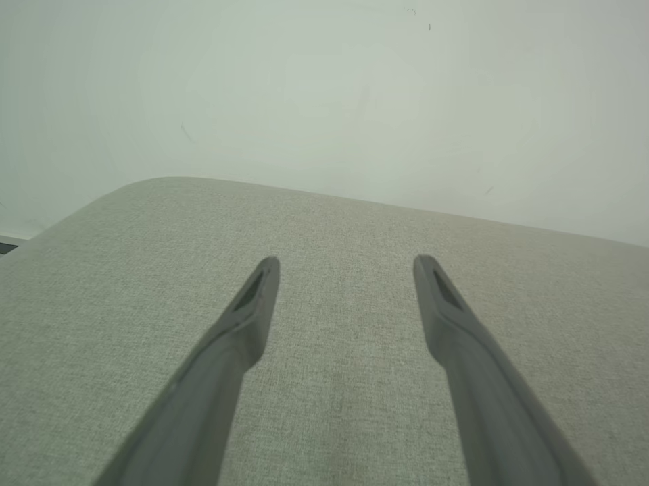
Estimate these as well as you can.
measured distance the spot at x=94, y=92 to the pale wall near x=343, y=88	43.4 cm.
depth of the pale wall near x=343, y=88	55.1 cm.
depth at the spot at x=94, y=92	58.5 cm.
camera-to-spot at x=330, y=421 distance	18.6 cm.
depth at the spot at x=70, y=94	58.8 cm.
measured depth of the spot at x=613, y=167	56.6 cm.
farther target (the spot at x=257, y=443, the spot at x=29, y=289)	The spot at x=29, y=289.
